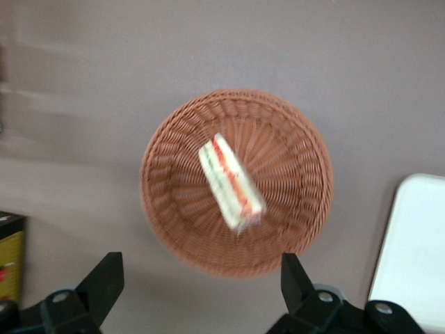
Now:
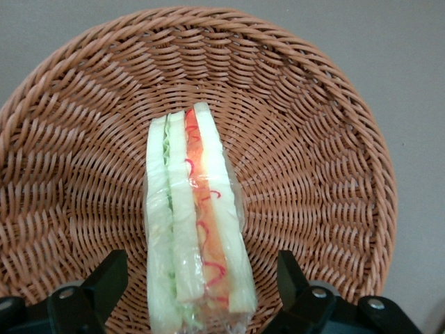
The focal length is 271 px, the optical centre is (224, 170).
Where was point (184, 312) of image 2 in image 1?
[238, 220]
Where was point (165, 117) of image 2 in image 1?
[203, 146]
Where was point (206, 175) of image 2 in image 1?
[229, 170]
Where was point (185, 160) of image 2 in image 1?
[219, 166]
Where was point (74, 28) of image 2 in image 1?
[143, 120]
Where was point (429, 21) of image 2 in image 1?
[323, 30]
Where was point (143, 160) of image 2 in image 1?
[200, 169]
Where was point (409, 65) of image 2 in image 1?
[321, 60]
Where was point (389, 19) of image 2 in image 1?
[299, 39]
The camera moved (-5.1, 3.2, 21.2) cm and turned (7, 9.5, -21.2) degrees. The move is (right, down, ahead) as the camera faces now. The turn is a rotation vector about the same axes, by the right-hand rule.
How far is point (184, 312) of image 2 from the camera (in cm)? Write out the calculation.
Match in image 1: (238, 220)
Lens distortion: small
Corrected for the turn = (238, 220) rotated by (-7, -9.5, 21.2) degrees = (167, 249)
Disparity in y = 249 - 312 = -63 px
Pixels from centre = 249 - 170 = 79 px
Depth = (focal length × move down - pixels from centre × move ahead) / disparity = (271 × 3.2 - 79 × 21.2) / (-63) = (867.2 - 1674.8) / (-63) = -807.6 / (-63) = 12.8 cm
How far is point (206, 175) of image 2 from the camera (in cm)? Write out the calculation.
Match in image 1: (229, 170)
Lens distortion: small
Corrected for the turn = (229, 170) rotated by (-7, -9.5, 21.2) degrees = (178, 196)
Disparity in x = 178 - 206 = -28 px
Pixels from centre = 178 - 224 = -46 px
Depth = (focal length × move right - pixels from centre × move ahead) / disparity = (271 × (-5.1) - (-46) × 21.2) / (-28) = (-1382.1 - (-975.2)) / (-28) = -406.9 / (-28) = 14.5 cm
